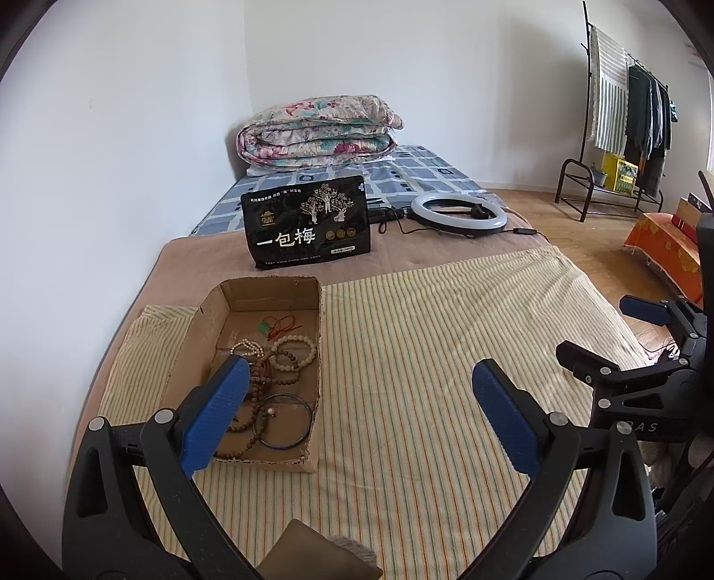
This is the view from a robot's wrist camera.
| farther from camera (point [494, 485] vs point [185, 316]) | Point [185, 316] |
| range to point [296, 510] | 7.7 inches |
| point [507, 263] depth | 19.2 inches |
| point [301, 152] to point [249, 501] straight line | 47.6 inches |
